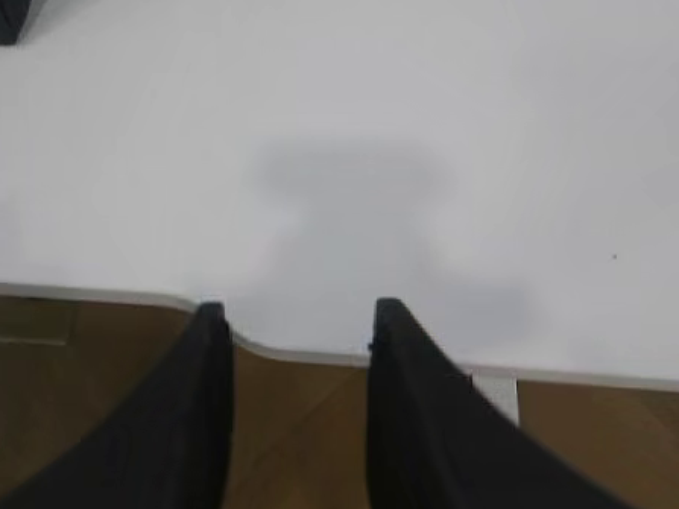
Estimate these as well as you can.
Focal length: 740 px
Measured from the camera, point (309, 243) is 15.4 inches away.
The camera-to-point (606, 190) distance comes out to 16.3 inches.
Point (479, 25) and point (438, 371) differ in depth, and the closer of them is point (438, 371).
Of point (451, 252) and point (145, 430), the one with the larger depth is point (451, 252).
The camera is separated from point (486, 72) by 17.7 inches.
